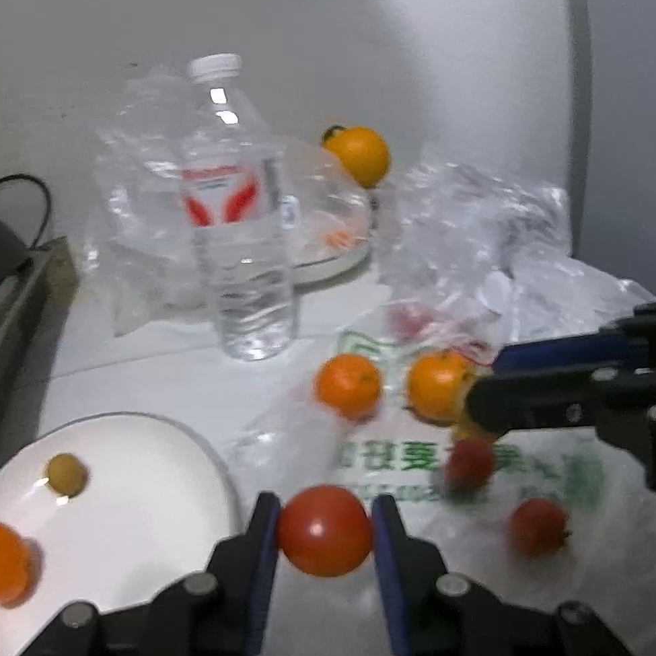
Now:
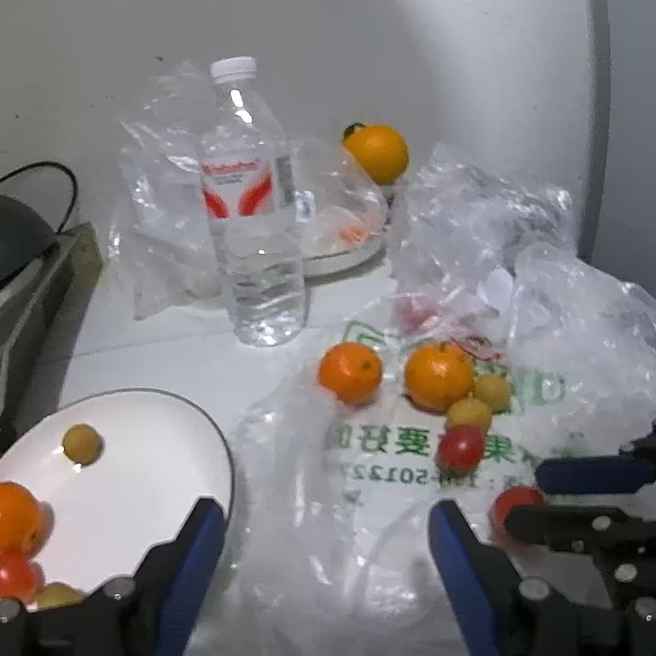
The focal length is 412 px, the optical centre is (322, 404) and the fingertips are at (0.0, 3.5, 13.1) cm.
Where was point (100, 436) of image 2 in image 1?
[85, 465]
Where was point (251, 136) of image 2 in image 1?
[233, 139]
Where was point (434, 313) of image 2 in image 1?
[433, 320]
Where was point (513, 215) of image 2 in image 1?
[508, 215]
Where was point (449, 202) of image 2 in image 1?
[442, 203]
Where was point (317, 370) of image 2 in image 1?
[313, 384]
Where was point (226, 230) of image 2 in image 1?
[210, 238]
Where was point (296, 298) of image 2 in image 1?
[285, 308]
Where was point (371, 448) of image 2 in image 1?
[376, 466]
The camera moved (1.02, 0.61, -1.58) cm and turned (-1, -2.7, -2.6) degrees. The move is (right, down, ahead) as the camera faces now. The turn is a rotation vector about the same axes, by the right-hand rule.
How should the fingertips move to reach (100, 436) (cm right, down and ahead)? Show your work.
In image 1: (85, 465)
Lens distortion: too large to triangulate
Depth by eye ≈ 24.4 cm
Right of the camera ≈ -14.7 cm
Down from the camera ≈ 2.1 cm
Offset = (right, down, depth) − fingertips = (-14.7, 2.1, 24.4) − (0.0, 3.5, 13.1) = (-14.7, -1.4, 11.3) cm
Between the fingers? no
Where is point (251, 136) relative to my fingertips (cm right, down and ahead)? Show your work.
In image 1: (233, 139)
Lens distortion: too large to triangulate
Depth by eye ≈ 22.7 cm
Right of the camera ≈ -4.7 cm
Down from the camera ≈ -17.7 cm
Offset = (right, down, depth) − fingertips = (-4.7, -17.7, 22.7) − (0.0, 3.5, 13.1) = (-4.7, -21.2, 9.6) cm
Between the fingers? no
